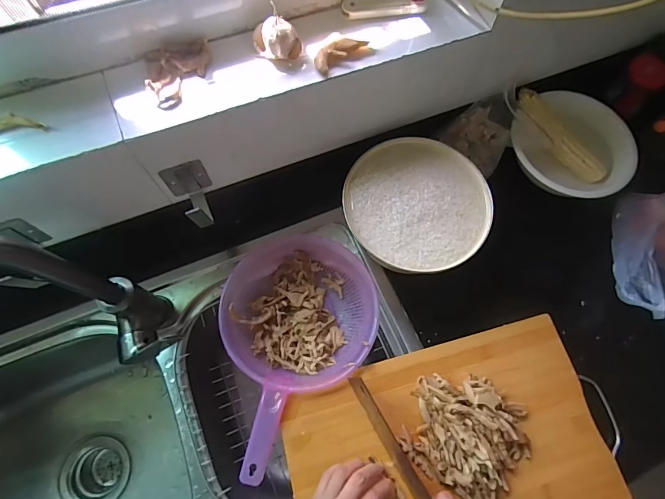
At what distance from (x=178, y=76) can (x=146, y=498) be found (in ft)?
2.102

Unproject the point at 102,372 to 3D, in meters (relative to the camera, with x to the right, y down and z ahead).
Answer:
(-0.401, 0.214, 0.731)

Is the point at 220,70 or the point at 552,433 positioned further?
the point at 552,433

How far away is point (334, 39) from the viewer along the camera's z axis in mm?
448

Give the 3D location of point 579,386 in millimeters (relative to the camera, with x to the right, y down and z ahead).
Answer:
(332, 183, 524)

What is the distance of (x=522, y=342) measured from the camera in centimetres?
54.7

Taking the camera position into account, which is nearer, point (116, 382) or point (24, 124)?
point (24, 124)

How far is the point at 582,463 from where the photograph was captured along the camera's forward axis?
19.30 inches

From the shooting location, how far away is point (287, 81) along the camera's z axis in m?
0.447

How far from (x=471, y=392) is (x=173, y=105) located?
18.99 inches

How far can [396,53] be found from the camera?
1.521 ft

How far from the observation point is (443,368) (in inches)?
20.96

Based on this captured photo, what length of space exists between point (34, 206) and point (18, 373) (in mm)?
400

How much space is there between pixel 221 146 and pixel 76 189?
176 millimetres

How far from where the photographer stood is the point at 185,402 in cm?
55.1

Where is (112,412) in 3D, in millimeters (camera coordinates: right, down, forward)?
(-377, 279, 718)

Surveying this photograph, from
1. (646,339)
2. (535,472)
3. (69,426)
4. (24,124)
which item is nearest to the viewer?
(24,124)

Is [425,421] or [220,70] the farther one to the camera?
[425,421]

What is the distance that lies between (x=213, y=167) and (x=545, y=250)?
51.6 centimetres

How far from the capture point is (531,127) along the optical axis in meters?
0.602

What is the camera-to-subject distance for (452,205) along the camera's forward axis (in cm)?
53.8

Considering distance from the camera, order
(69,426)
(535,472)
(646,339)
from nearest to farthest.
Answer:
(535,472) → (646,339) → (69,426)

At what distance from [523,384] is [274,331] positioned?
1.149 ft
